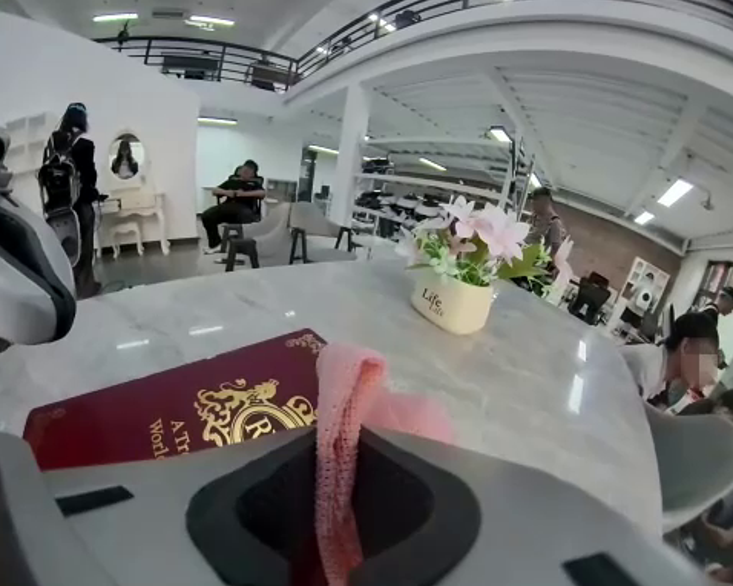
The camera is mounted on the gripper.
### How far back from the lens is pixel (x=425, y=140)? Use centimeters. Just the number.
228.9

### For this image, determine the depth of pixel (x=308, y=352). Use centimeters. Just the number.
16.9

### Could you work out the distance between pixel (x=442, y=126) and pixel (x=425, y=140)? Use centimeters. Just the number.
233.1

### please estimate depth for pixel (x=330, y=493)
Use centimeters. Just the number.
7.4

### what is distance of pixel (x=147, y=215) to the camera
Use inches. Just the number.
85.2

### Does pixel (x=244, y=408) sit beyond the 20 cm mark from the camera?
No.

